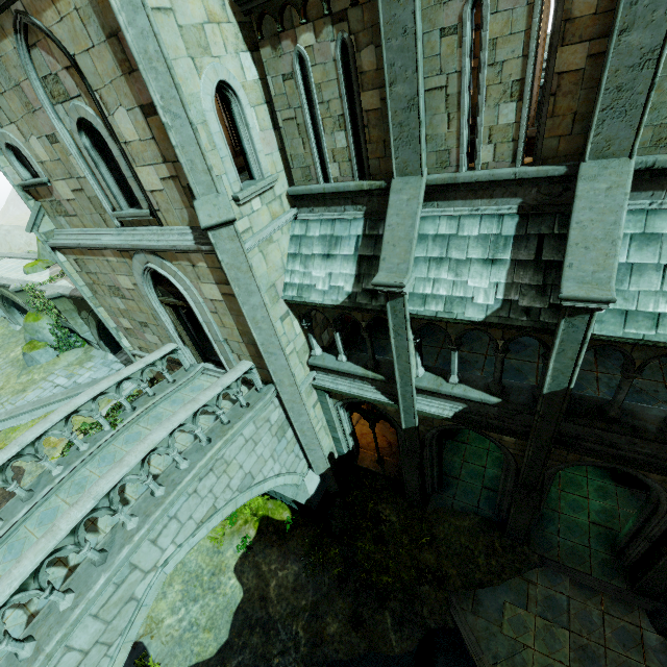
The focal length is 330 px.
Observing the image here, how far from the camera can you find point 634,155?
16.6 feet

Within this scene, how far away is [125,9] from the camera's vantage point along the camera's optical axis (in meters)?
4.85

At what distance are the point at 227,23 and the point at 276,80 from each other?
3.96ft

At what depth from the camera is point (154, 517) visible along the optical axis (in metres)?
6.57

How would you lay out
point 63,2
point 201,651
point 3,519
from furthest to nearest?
point 201,651, point 3,519, point 63,2

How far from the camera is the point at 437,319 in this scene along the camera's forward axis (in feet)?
23.4

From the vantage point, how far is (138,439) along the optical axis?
8805 millimetres

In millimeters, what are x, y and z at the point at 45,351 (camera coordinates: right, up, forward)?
(-19779, -1252, 22891)

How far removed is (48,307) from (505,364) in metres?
26.5

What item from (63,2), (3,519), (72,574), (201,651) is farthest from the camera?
(201,651)

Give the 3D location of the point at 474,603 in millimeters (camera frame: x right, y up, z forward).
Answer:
(4191, -8027, 9898)

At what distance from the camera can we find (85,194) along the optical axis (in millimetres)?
8352

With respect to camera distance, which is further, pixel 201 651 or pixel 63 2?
pixel 201 651

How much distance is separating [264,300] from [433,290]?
373 cm

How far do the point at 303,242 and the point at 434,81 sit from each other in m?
4.29

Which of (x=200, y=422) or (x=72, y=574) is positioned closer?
(x=72, y=574)

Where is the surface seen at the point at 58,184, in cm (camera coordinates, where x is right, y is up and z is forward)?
(-712, 385, 864)

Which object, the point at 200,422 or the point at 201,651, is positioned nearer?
the point at 200,422

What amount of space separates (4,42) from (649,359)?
43.9 ft

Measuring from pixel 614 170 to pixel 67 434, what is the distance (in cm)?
1224

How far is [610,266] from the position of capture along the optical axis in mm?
5152

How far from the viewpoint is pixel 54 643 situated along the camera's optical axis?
5293 mm

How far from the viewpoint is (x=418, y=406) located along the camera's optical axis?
9188 millimetres
